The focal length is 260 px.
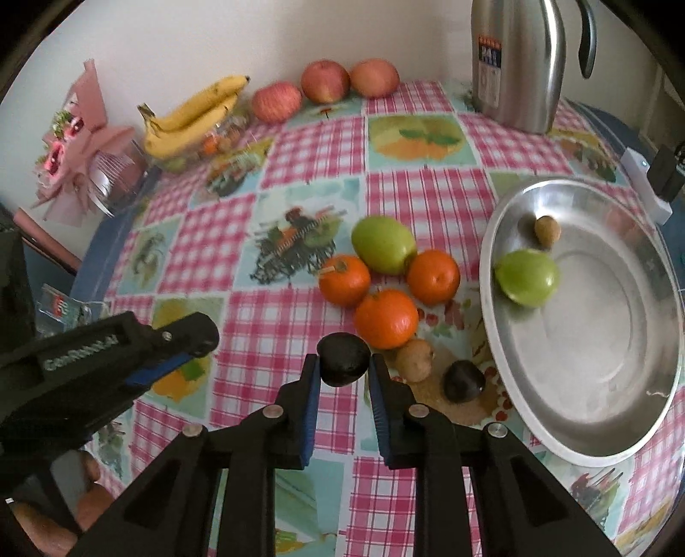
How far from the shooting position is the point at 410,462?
6.7 cm

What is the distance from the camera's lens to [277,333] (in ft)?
0.667

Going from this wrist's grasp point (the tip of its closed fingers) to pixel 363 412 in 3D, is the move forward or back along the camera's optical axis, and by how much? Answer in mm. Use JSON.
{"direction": "forward", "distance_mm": 35}

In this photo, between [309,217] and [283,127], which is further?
[283,127]

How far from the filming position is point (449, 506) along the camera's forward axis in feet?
0.138

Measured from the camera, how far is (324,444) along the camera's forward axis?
0.526 ft

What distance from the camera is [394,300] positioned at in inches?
6.15

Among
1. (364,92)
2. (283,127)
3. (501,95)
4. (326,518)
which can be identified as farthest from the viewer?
(283,127)

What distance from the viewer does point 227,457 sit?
0.065 metres

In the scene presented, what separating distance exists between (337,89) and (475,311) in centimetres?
36.8

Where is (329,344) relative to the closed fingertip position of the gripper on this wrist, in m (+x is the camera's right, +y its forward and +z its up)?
(-0.007, -0.004, 0.013)

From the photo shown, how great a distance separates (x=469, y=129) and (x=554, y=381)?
28.3cm

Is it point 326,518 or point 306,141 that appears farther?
point 306,141

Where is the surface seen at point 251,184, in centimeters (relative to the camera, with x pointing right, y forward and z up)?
(-11.0, 28.9, 13.5)

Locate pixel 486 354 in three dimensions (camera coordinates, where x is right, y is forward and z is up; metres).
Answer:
(0.100, 0.158, -0.041)

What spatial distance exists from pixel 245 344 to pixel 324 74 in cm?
38.3

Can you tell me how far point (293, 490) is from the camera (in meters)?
0.150

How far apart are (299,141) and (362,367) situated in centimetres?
30.4

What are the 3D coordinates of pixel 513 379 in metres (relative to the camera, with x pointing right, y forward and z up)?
(0.097, 0.119, -0.047)

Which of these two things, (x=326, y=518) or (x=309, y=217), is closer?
(x=326, y=518)

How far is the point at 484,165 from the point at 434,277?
16.1 centimetres

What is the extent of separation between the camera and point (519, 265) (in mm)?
140

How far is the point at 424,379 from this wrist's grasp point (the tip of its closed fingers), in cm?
6.7

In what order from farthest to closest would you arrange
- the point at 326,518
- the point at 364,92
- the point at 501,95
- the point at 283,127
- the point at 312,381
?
1. the point at 283,127
2. the point at 364,92
3. the point at 501,95
4. the point at 326,518
5. the point at 312,381

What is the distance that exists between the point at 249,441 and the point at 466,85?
0.511m

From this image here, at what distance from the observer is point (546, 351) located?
0.472 ft

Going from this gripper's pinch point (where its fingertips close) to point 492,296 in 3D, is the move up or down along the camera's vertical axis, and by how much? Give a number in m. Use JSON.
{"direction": "up", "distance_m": 0.036}
